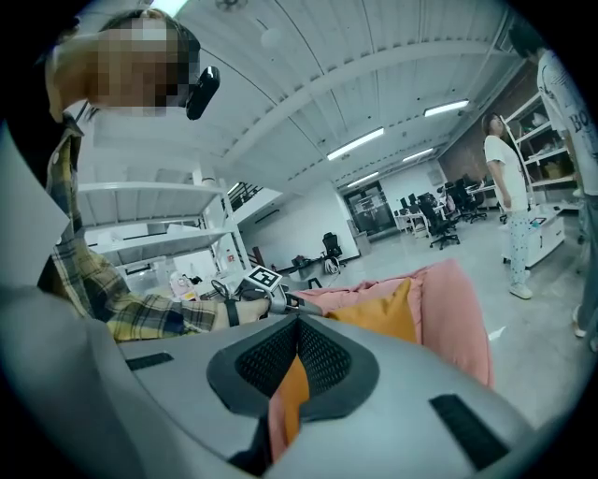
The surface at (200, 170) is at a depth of 157 centimetres.
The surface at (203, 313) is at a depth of 21 centimetres.
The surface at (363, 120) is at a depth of 210 centimetres.
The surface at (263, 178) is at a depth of 298 centimetres.
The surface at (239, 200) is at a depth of 463 centimetres.
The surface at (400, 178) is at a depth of 429 centimetres.
